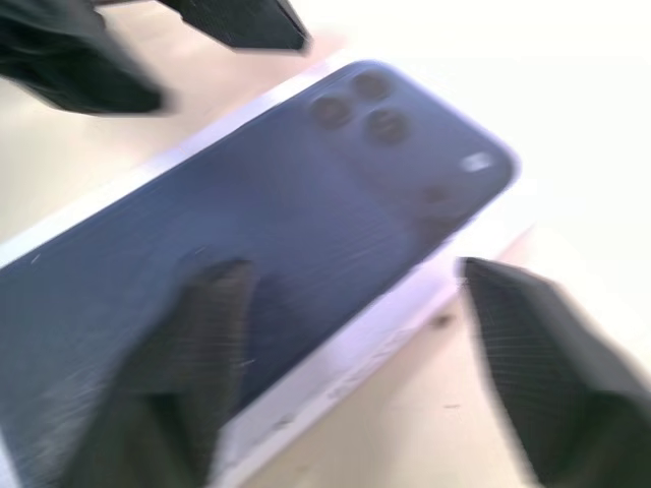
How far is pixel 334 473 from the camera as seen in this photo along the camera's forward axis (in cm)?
10.1

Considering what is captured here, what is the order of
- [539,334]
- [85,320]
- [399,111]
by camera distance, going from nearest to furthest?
[539,334] < [85,320] < [399,111]

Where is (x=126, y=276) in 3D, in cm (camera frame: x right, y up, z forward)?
(-5.3, -0.9, 10.9)

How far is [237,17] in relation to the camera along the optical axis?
12.8 cm

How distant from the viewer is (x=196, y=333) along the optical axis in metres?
0.068

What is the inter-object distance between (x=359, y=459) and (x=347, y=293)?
0.140 ft

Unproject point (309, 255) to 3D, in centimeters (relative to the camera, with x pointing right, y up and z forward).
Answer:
(-0.3, -0.3, 11.4)

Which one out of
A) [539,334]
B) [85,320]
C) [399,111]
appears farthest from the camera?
[399,111]

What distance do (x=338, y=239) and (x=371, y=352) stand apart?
0.108 feet

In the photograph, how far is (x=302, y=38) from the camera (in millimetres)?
125

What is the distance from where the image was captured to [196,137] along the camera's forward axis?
14.1 centimetres

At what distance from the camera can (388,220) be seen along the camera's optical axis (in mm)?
121

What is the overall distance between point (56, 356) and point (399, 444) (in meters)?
0.090

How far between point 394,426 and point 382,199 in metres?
0.065

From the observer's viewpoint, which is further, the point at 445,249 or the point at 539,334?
the point at 445,249

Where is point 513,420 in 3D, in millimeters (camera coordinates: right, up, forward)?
(37, -34, 76)

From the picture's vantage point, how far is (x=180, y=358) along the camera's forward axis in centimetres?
6.3

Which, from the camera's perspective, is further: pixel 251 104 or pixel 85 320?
pixel 251 104

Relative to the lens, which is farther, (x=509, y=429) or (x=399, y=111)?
(x=399, y=111)

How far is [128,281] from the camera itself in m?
0.109

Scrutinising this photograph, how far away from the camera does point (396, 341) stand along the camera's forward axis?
0.353ft

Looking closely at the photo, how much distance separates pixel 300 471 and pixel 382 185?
84 millimetres

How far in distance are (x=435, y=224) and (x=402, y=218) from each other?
0.40 inches
